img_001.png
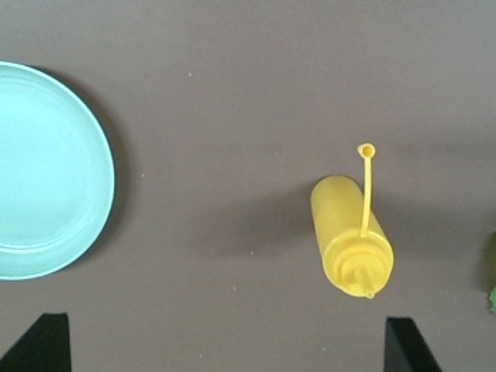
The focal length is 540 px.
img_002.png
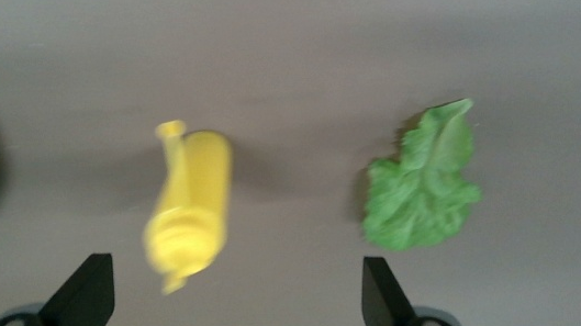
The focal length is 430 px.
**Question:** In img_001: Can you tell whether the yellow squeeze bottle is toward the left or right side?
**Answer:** Right

